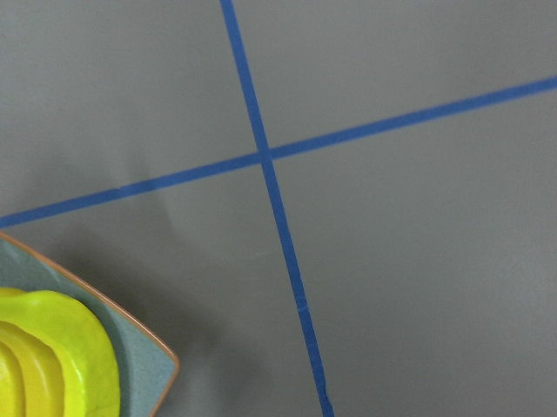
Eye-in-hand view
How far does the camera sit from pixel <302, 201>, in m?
0.355 m.

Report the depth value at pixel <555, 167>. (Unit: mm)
345 mm.

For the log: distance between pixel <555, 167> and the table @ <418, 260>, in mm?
141 mm.

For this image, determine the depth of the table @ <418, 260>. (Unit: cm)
35.5 cm.

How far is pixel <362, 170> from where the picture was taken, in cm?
35.2 cm.

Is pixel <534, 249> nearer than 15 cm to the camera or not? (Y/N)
N.

